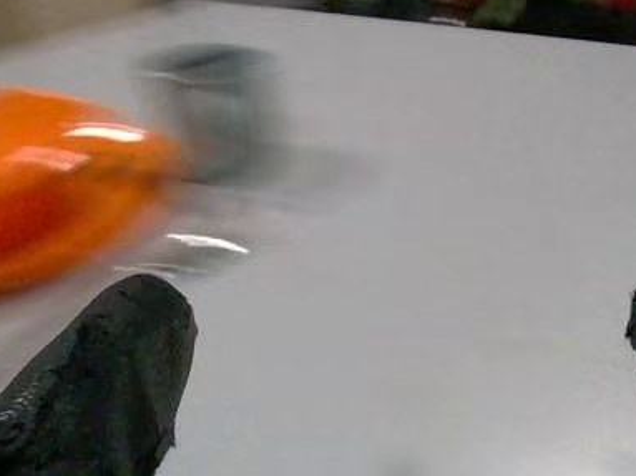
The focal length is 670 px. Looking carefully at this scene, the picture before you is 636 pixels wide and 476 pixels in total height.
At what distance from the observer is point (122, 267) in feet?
1.260

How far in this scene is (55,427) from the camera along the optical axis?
66 mm

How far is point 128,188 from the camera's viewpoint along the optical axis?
1.462ft

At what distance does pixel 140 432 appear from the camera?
0.081 metres

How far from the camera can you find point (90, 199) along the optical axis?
0.425m

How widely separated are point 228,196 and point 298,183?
0.151ft

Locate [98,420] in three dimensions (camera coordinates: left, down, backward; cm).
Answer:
(2.3, 1.9, -7.2)

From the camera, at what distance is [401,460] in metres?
0.238

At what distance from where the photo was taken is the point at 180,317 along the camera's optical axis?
0.317 feet

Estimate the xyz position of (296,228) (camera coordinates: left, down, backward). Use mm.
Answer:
(12, -5, -398)

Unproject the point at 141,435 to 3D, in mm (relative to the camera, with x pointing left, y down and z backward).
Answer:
(21, 23, -80)

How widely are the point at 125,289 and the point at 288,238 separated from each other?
0.980ft

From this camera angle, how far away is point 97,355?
76 millimetres

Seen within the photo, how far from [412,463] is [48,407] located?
0.191 meters

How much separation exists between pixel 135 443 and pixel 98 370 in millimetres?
11

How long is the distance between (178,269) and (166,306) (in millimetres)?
286

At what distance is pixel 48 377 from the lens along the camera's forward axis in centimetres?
7.0
